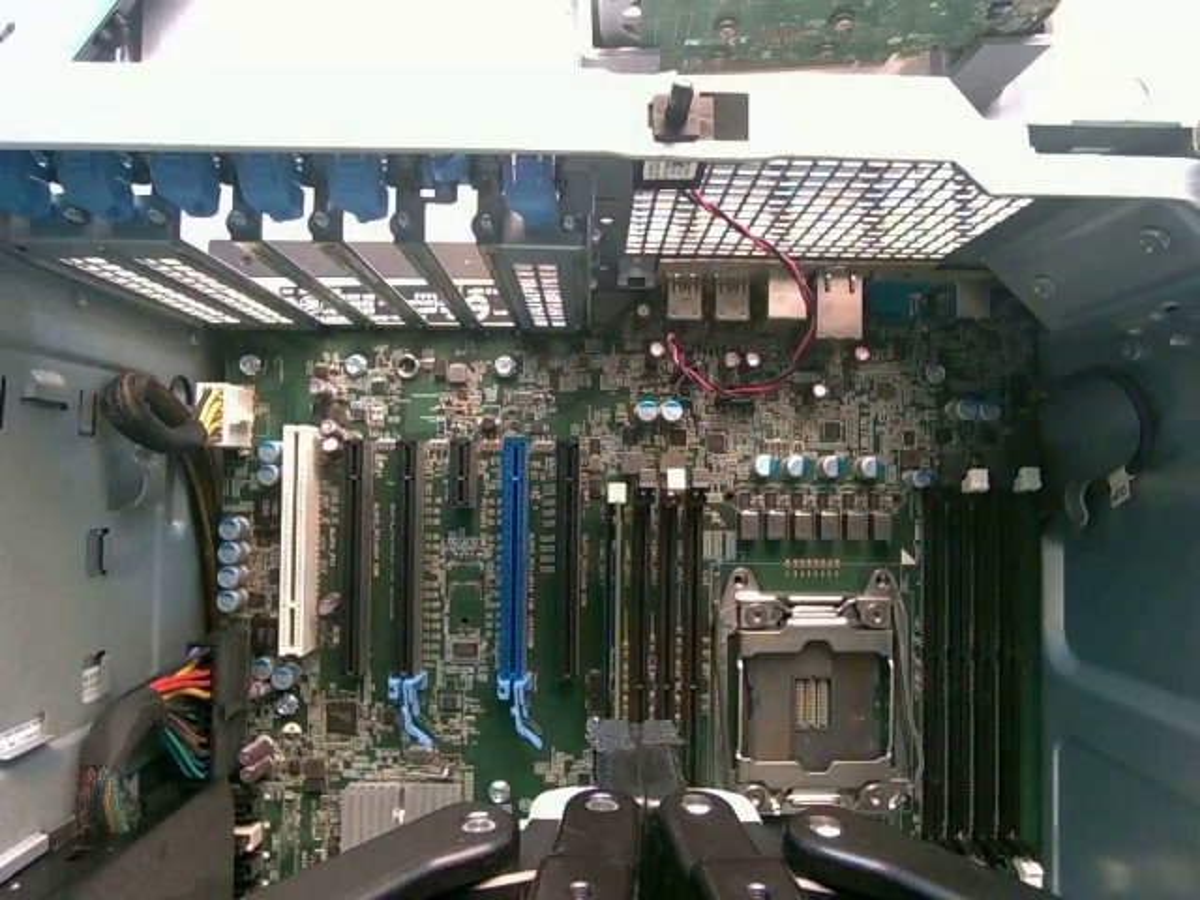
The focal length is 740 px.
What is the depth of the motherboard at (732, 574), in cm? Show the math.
Real size ≈ 31.8 cm
Edges: (223, 592), (1035, 564)
Size in the image = √((1035 - 223)² + (592 - 564)²) = 812 px
Depth = focal length · real size / size in the image = 740 · 31.8 / 812 = 29.0 cm
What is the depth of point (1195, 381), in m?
0.219
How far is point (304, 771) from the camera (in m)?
0.285
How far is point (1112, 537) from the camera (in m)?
0.257
